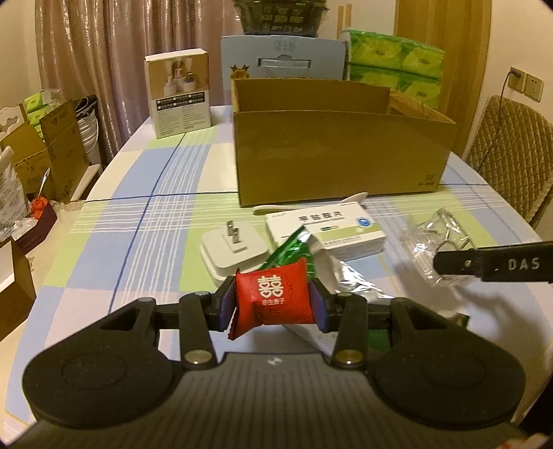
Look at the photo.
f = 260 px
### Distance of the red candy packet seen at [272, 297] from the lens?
The red candy packet seen at [272, 297] sits about 12.2cm away.

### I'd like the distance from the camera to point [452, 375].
Somewhere near 4.3cm.

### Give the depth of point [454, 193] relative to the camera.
The camera is 39.4cm from point [454, 193].

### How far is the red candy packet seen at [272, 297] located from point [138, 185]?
Somewhere around 35.8cm.

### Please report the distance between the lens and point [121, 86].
Point [121, 86] sits about 122.7cm away.

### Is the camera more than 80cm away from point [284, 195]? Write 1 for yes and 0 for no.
0

